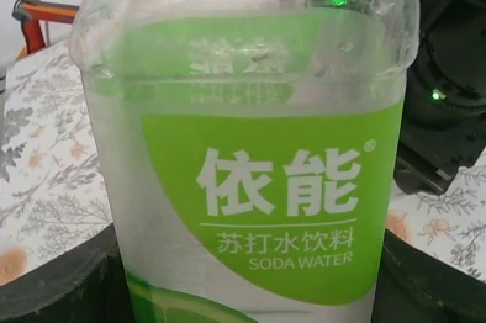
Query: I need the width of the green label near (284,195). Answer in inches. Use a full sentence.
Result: The real width of the green label near (284,195) is roughly 1.4 inches.
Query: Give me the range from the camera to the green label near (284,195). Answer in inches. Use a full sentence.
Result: The green label near (284,195) sits 3.0 inches from the camera.
